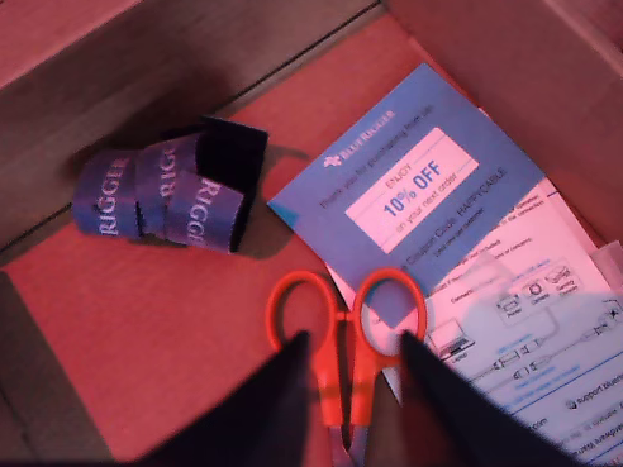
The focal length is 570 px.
real distance the scissors @ 339,365 to the blue leaflet @ 419,194:
0.067m
the cardboard box @ 186,62 depth:
0.190m
the surface at 613,323 distance from lens:
0.192m
the blue leaflet @ 419,194 observed depth:
0.205m
direct distance the surface at 34,418–the cardboard box @ 186,62:
0.126m
the scissors @ 339,365 distance from lens:
0.193m
estimated depth of the surface at 438,37:
0.208m
